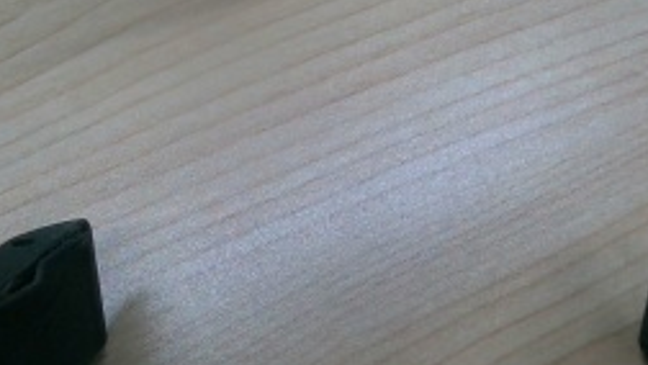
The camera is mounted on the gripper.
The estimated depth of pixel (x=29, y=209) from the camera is 4.2 in.
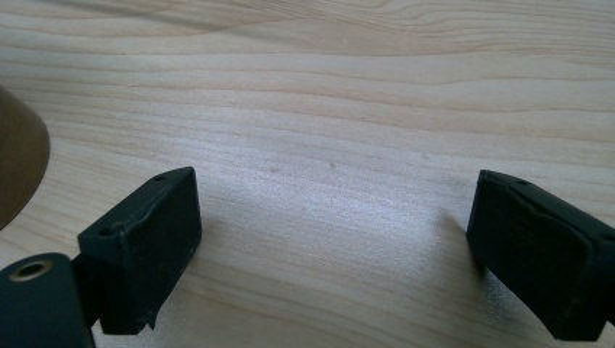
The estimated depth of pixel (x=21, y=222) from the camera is 4.0 in.
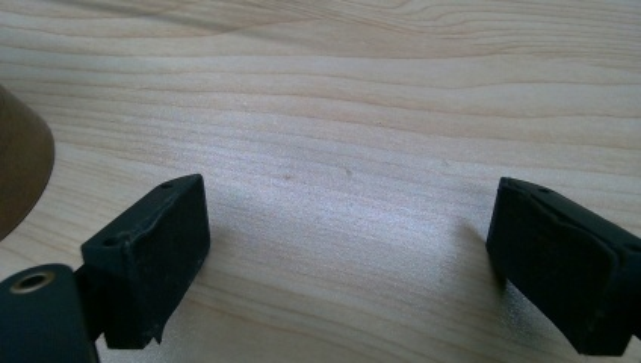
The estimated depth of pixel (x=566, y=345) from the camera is 3.4 in.
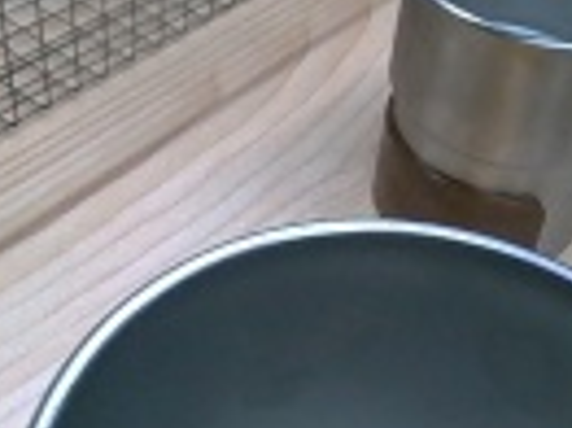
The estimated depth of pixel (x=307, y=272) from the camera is 5.2 in.
